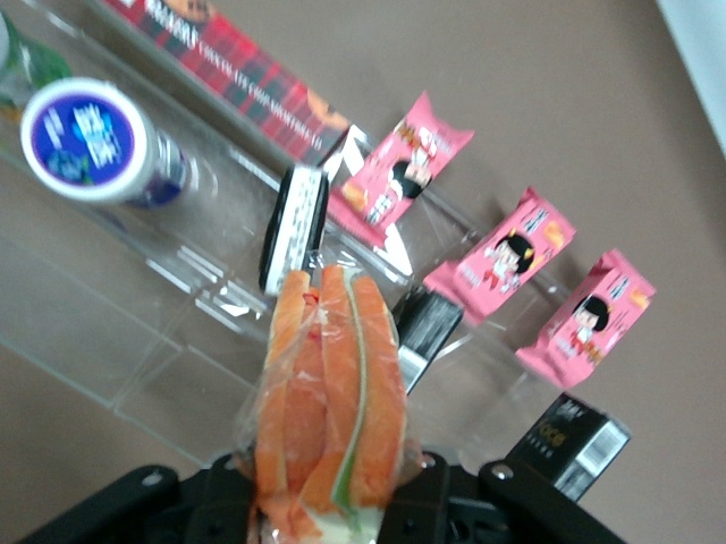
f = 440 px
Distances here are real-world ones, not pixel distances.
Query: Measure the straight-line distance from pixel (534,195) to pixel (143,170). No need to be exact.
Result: 28 centimeters or so.
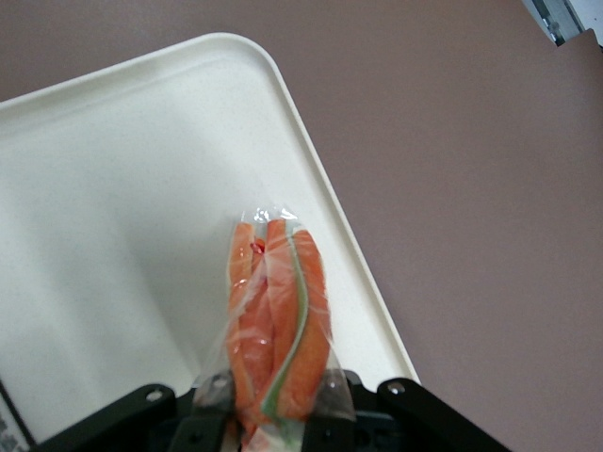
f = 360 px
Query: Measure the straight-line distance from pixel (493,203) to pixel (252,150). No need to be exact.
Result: 17 centimeters or so.
